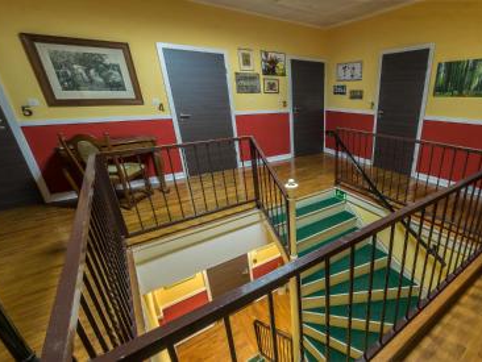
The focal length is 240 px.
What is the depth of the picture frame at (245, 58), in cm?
399.6
